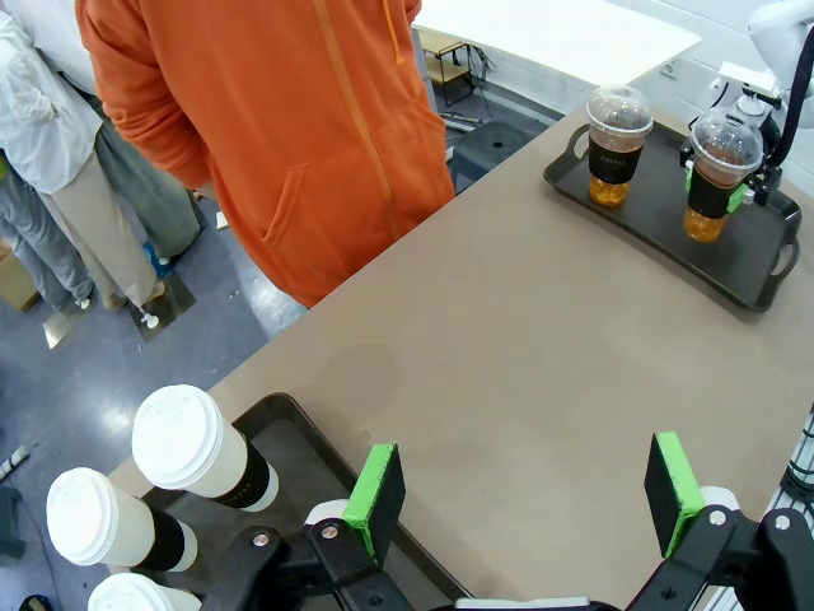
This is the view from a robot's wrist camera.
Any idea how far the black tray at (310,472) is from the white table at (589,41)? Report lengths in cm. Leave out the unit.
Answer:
116.4
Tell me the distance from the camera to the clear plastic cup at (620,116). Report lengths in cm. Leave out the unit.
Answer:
51.9
